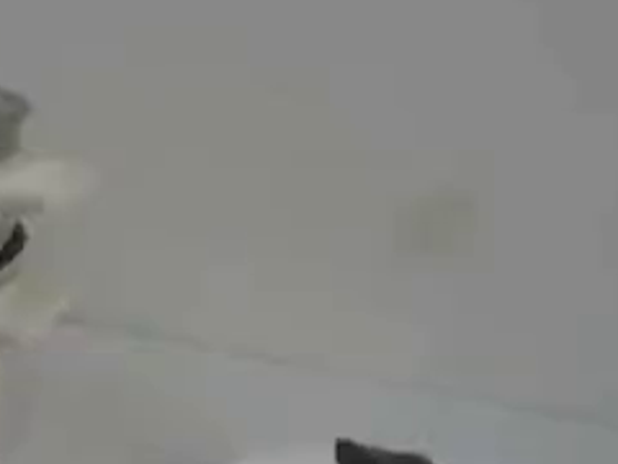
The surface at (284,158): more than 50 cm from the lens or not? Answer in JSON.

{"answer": true}

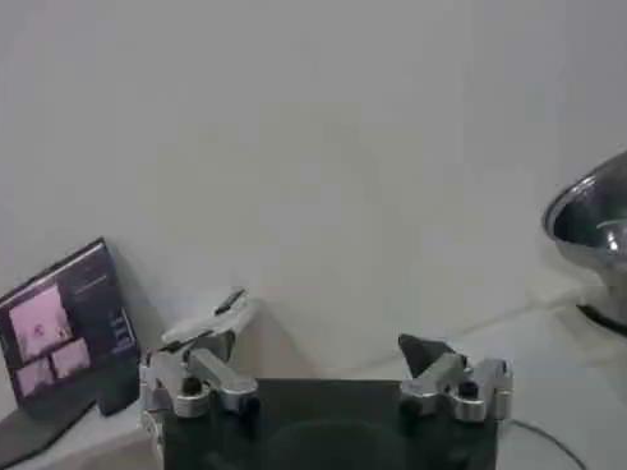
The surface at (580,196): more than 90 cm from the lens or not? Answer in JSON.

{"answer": false}

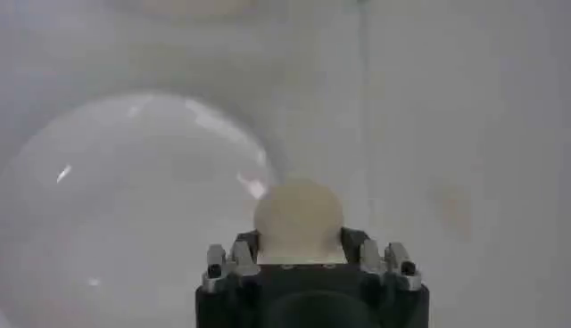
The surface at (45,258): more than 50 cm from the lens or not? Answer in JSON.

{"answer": false}

